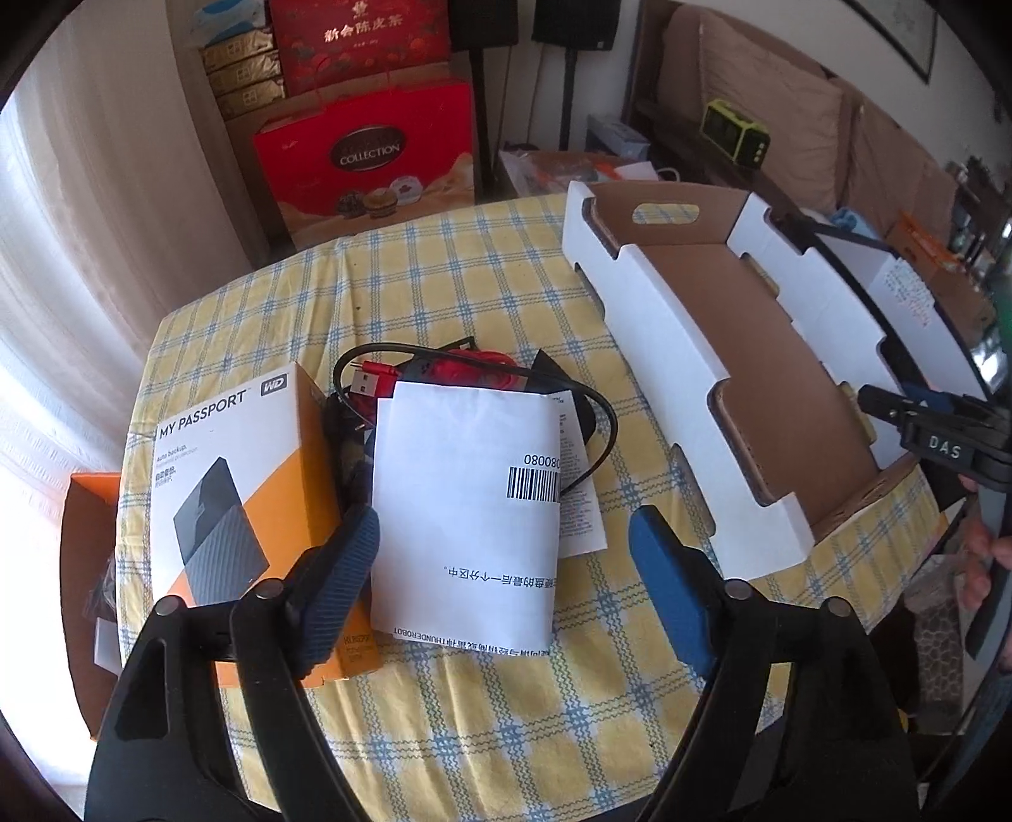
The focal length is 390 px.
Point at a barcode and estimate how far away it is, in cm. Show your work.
Position in the image: (529, 484)
Edge pixels: (509, 482), (558, 486)
Size in the image = √((558 − 509)² + (486 − 482)²) = 49 px
True size ≈ 1.9 cm
Distance from the camera = focal length × true size / size in the image = 390 × 1.9 / 49 = 15.1 cm
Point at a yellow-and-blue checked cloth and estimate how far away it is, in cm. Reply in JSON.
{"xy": [574, 731], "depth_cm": 12.3}
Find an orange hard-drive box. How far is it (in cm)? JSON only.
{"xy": [244, 495], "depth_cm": 13.5}
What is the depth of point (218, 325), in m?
0.247
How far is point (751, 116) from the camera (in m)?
0.571
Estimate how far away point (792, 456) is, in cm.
18.9
